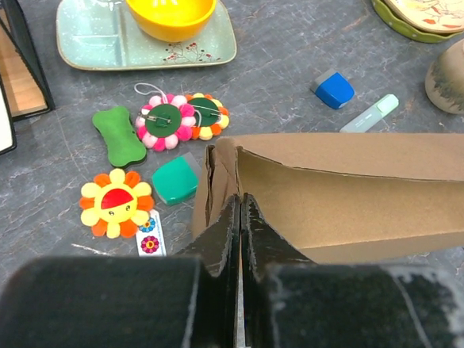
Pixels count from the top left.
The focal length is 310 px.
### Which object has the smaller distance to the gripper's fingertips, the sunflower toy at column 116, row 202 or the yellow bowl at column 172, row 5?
sunflower toy

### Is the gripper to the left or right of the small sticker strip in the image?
right

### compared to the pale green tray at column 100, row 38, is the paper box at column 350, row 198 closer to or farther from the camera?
closer

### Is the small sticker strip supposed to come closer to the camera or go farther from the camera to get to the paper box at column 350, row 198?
closer

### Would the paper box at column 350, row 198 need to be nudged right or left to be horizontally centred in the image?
left

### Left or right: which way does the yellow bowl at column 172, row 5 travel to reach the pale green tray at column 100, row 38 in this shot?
left

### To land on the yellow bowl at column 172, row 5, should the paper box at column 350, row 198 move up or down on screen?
up

